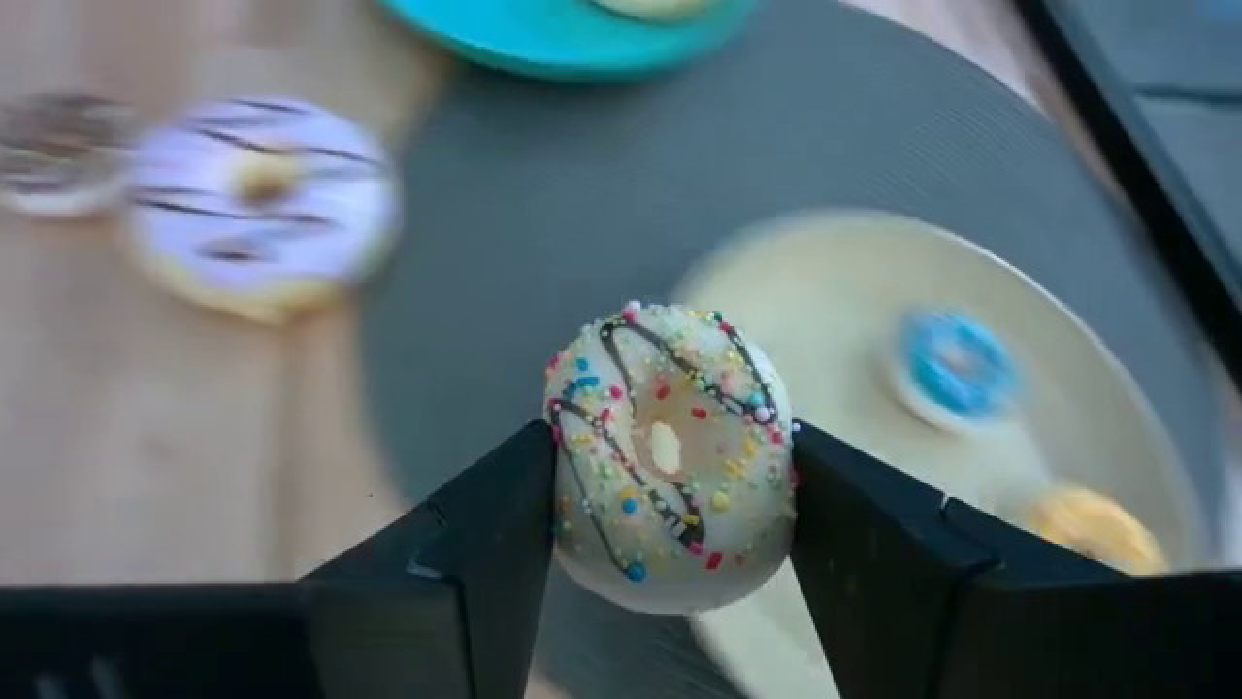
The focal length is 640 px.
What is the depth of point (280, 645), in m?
0.035
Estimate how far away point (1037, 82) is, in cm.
36.3
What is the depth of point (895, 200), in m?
0.302
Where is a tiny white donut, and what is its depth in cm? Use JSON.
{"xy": [674, 536], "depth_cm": 9.1}
